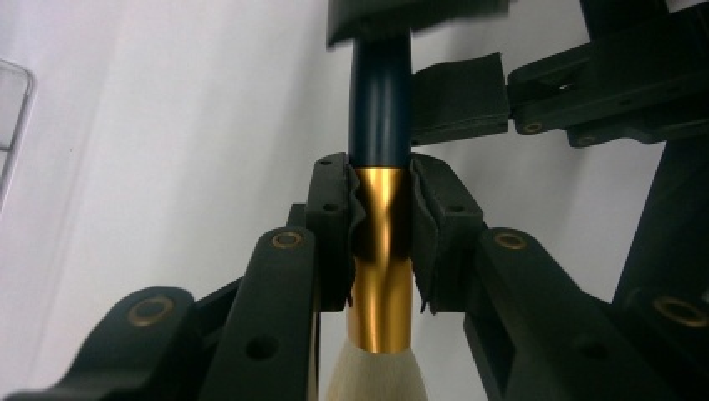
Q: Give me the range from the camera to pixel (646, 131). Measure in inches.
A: 4.4 inches.
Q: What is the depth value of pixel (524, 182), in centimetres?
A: 17.3 centimetres.
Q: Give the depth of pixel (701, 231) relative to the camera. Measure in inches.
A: 6.5 inches.
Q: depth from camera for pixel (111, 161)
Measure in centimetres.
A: 18.8 centimetres.
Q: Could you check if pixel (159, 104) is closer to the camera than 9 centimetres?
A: No.
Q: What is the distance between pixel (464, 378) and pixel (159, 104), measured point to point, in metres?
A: 0.205 metres.
